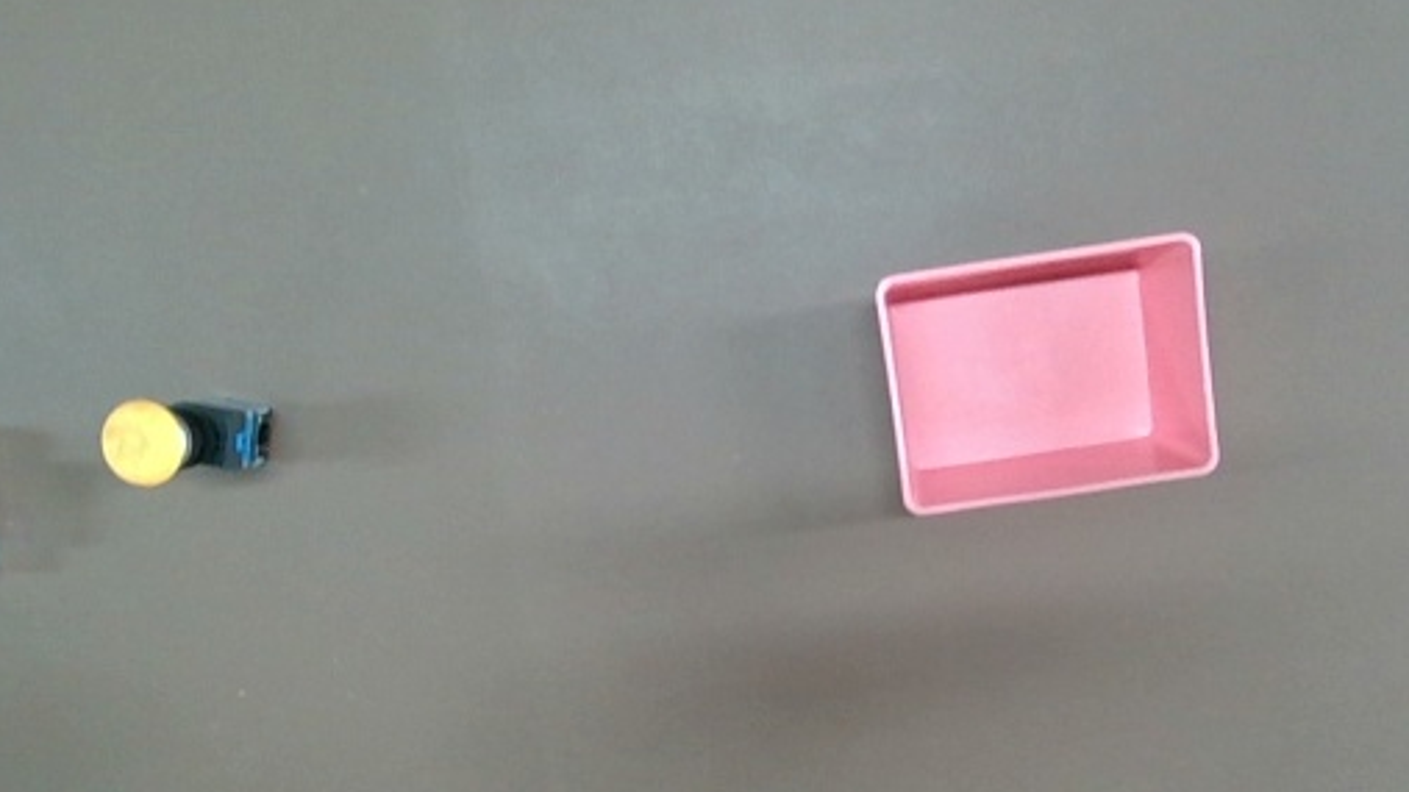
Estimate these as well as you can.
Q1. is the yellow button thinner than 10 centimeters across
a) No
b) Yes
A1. b) Yes

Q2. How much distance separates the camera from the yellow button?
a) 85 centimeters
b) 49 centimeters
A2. b) 49 centimeters

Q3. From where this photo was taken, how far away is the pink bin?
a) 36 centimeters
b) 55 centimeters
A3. b) 55 centimeters

